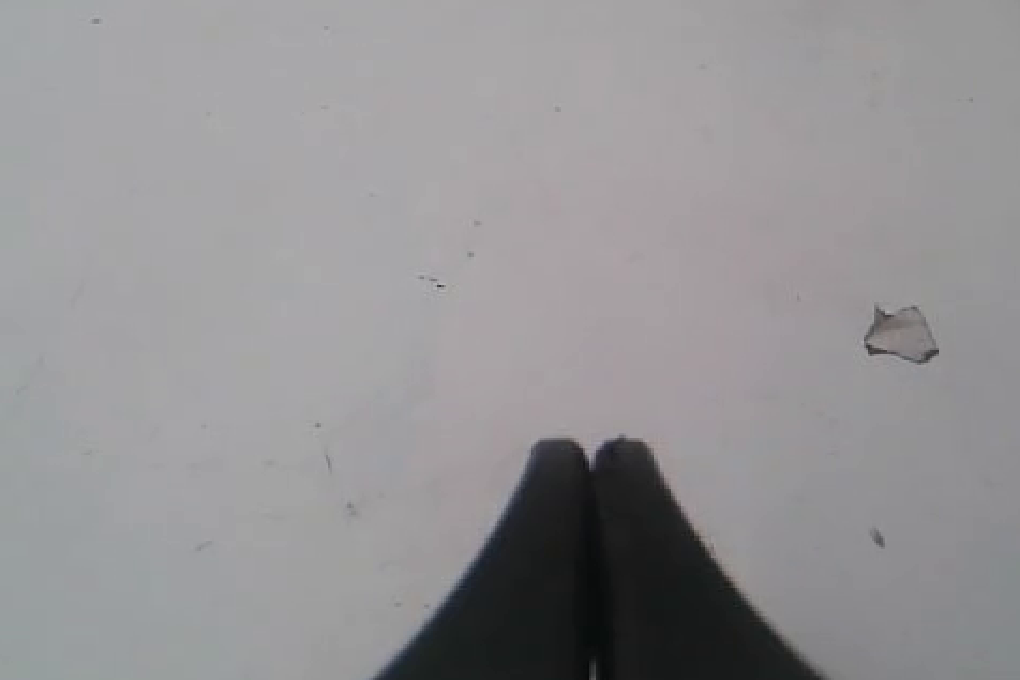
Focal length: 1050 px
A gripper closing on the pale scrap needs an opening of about 0.7 inches.
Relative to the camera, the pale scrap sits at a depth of 12.3 inches.
